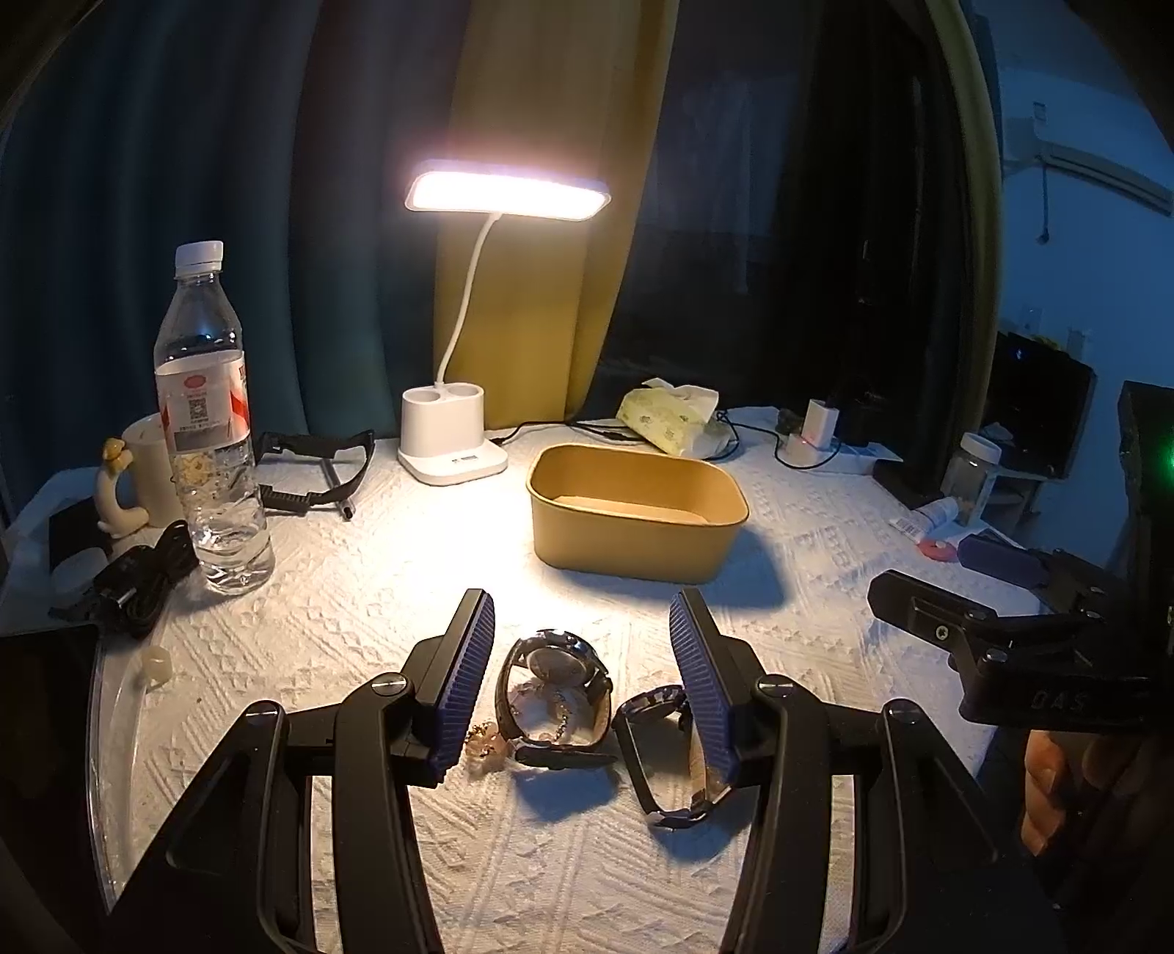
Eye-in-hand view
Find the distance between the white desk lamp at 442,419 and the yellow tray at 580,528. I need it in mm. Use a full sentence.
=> A string stretched from the white desk lamp at 442,419 to the yellow tray at 580,528 would measure 214 mm.
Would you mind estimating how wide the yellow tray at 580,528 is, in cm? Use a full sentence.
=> To fit around the yellow tray at 580,528, the fingers should spread 14.3 cm.
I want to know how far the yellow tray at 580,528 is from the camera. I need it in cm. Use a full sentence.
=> The distance from the camera to the yellow tray at 580,528 is 30.6 cm.
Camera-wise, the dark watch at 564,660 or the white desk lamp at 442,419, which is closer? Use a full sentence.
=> Between the dark watch at 564,660 and the white desk lamp at 442,419, the one closer to the camera is the dark watch.
